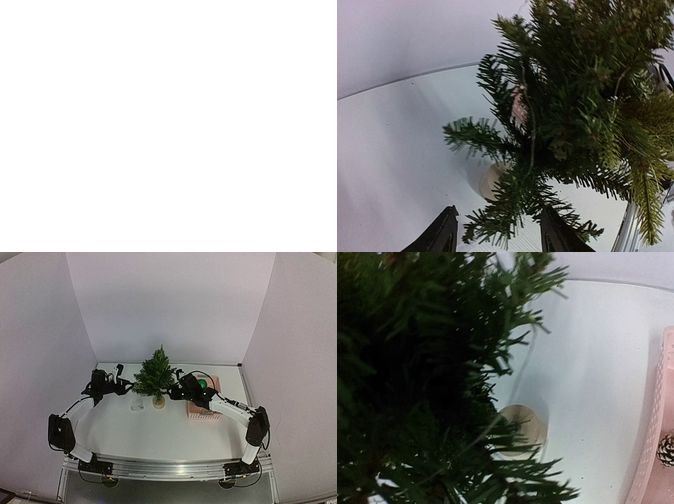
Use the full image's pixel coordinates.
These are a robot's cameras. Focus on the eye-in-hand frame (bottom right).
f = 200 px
the pink basket at <659, 430> from gripper fingertips:
19 centimetres
